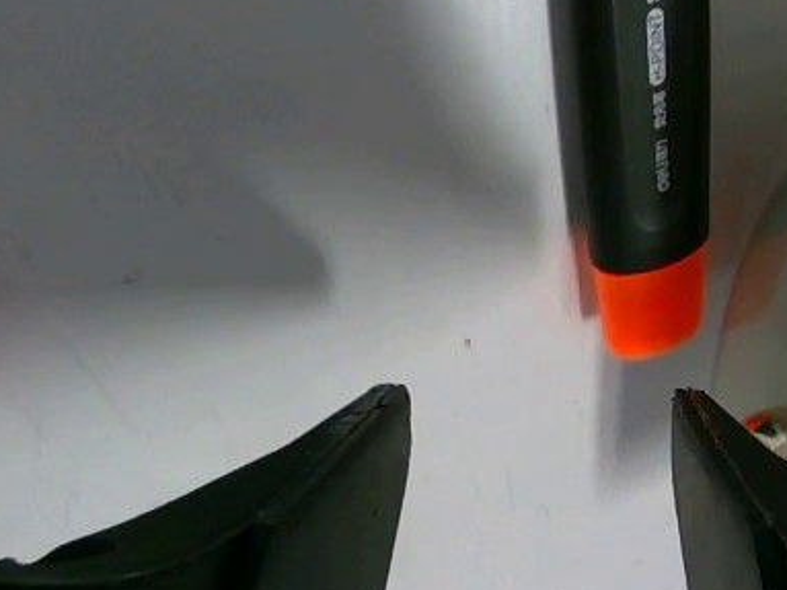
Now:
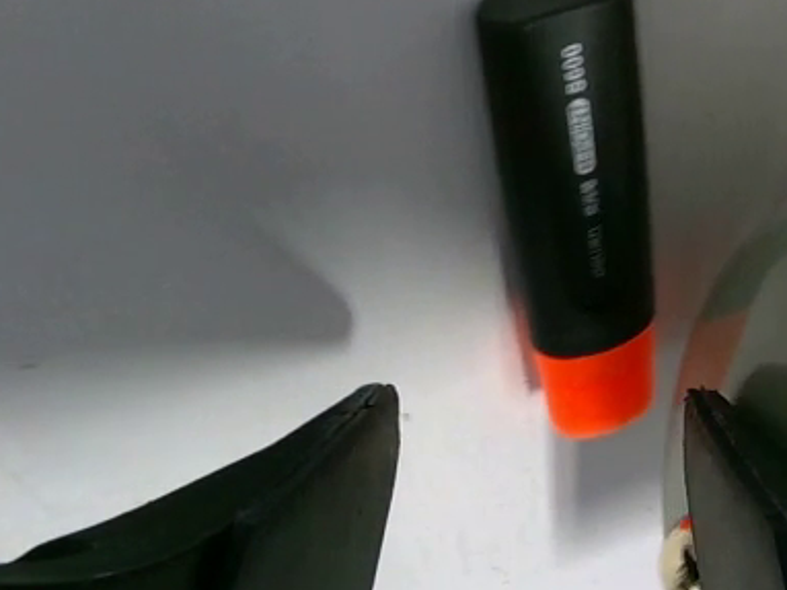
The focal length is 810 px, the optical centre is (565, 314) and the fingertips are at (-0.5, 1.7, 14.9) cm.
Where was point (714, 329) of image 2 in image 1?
[762, 252]
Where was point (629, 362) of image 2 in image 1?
[683, 281]
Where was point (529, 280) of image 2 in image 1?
[594, 195]
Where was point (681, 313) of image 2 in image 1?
[732, 237]
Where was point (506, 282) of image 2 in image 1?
[568, 203]
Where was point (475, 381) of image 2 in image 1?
[534, 304]
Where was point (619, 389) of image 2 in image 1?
[671, 309]
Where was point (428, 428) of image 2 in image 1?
[486, 356]
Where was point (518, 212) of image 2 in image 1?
[591, 125]
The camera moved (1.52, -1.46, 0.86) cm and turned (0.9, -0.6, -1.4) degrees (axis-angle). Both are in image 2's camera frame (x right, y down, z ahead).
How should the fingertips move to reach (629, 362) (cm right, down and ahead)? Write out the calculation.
In image 1: (683, 281)
Lens distortion: small
With the camera's turn undone = (683, 281) rotated by (-0.9, 0.6, 1.4) degrees = (692, 297)
Parallax in y = 297 − 362 = -65 px
Pixels from centre = 297 − 314 = -17 px
Depth = (focal length × move down − pixels from centre × move ahead) ÷ parallax = (810 × (-1.46) − (-17) × 0.86) ÷ (-65) = (-1182.6 − (-14.62)) ÷ (-65) = -1167.98 ÷ (-65) = 18.0 cm
Right of the camera = (x − centre x) × depth ÷ focal length = (629 − 565) × 18.0 ÷ 810 = 1.4 cm
Down from the camera = (y − centre y) × depth ÷ focal length = (362 − 314) × 18.0 ÷ 810 = 1.1 cm
Offset = (right, down, depth) − fingertips = (1.4, 1.1, 18.0) − (-0.5, 1.7, 14.9) = (1.9, -0.6, 3.1) cm
Would the fingertips close on that exact spot? no
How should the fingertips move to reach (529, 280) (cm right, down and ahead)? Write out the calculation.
In image 1: (594, 195)
Lens distortion: small
With the camera's turn undone = (594, 195) rotated by (-0.9, 0.6, 1.4) degrees = (605, 209)
Parallax in x = 605 − 529 = 76 px
Pixels from centre = 605 − 565 = 40 px
Depth = (focal length × move right − pixels from centre × move ahead) ÷ parallax = (810 × 1.52 − 40 × 0.86) ÷ 76 = (1231.2 − 34.4) ÷ 76 = 1196.8 ÷ 76 = 15.7 cm
Right of the camera = (x − centre x) × depth ÷ focal length = (529 − 565) × 15.7 ÷ 810 = -0.7 cm
Down from the camera = (y − centre y) × depth ÷ focal length = (280 − 314) × 15.7 ÷ 810 = -0.7 cm
Offset = (right, down, depth) − fingertips = (-0.7, -0.7, 15.7) − (-0.5, 1.7, 14.9) = (-0.2, -2.4, 0.8) cm
Would the fingertips close on that exact spot? no
